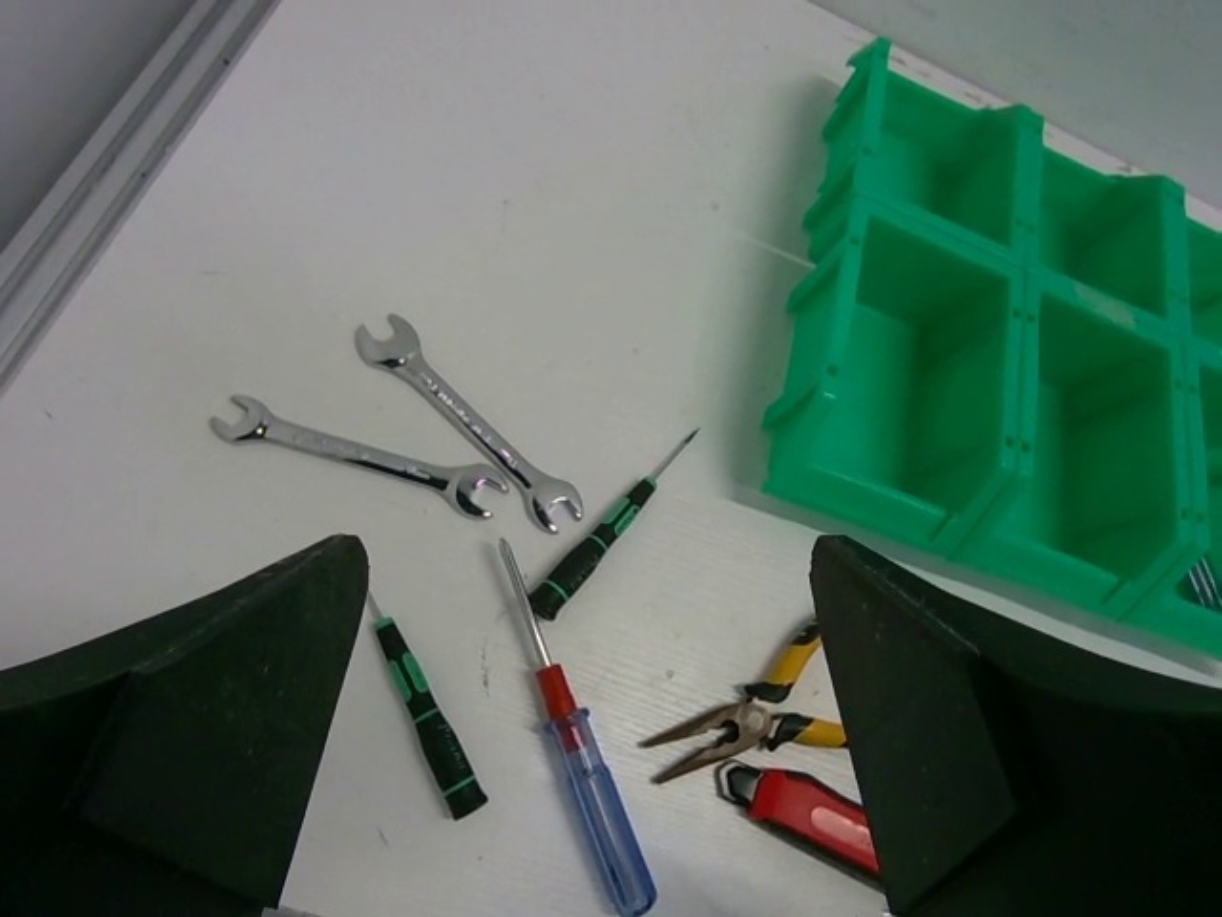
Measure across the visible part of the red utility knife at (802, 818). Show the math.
True span ≈ 3.2 cm
Edges: (790, 841), (822, 784)
Span in the image = √((822 - 790)² + (841 - 784)²) = 65 px
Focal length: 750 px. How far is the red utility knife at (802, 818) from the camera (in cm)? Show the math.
Distance = focal length · true span / span in the image = 750 · 3.2 / 65 = 36.9 cm
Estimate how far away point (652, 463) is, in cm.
42.6
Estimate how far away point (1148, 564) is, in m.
0.426
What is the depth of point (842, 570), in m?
0.130
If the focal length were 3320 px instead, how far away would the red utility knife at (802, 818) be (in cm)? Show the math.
Distance = focal length · true span / span in the image = 3320 · 3.2 / 65 = 163.4 cm
